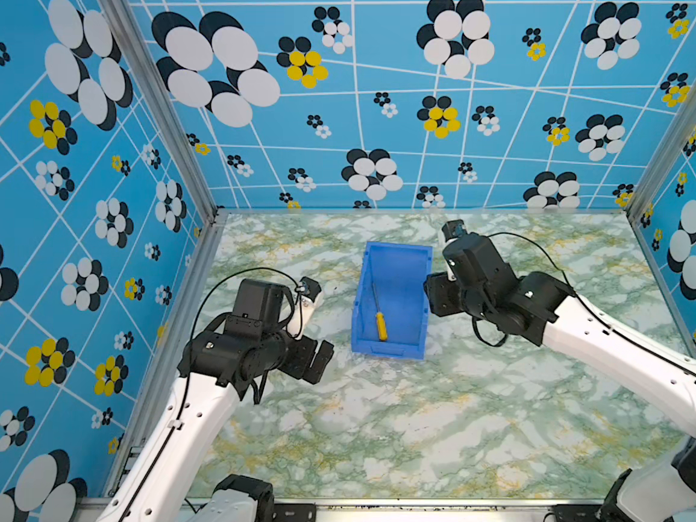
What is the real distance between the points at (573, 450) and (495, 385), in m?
0.18
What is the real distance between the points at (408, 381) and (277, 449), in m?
0.28
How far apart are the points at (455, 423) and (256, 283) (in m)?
0.51
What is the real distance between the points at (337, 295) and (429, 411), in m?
0.34
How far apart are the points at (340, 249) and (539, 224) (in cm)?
53.8
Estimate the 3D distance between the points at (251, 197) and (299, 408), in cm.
62.2
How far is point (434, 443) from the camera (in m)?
0.84
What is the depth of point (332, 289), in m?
1.07
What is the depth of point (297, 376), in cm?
67.9
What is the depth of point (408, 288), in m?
1.06
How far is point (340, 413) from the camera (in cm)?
87.6
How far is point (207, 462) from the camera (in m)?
0.82
